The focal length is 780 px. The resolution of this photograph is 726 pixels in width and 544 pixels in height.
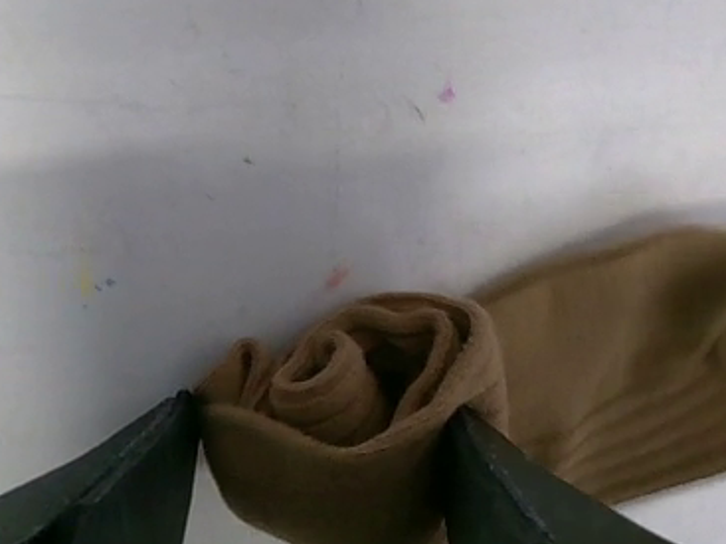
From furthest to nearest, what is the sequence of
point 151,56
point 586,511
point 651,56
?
point 651,56, point 151,56, point 586,511

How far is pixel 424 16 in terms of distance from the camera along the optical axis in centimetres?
14.2

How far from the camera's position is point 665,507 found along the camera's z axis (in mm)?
236

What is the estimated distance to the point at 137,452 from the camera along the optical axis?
0.364 ft

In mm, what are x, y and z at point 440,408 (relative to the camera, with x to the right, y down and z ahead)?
(14, 25, 138)

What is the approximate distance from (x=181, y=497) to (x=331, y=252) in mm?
54

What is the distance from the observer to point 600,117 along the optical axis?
168mm

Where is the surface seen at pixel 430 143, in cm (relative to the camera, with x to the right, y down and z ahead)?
(1.3, -2.5, 15.2)

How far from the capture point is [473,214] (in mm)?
163

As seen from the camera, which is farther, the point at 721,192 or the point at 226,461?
the point at 721,192

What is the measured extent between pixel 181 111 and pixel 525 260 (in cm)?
8.3

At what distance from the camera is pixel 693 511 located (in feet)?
0.801

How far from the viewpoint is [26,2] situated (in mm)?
114

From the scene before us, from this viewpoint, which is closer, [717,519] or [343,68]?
[343,68]

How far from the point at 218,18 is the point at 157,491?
7.7 centimetres

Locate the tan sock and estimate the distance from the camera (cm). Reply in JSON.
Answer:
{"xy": [707, 343], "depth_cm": 18.8}

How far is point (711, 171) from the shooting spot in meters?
0.189

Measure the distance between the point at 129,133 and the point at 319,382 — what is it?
0.054 meters
